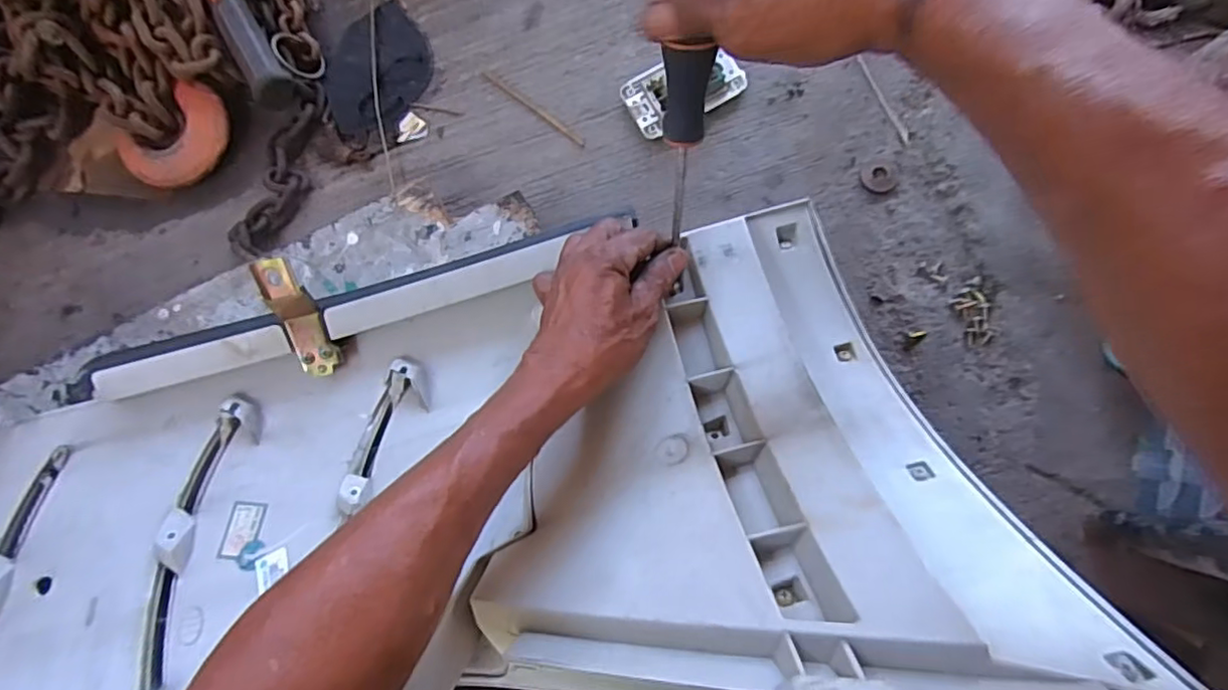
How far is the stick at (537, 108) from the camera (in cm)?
61.4
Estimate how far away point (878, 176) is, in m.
0.576
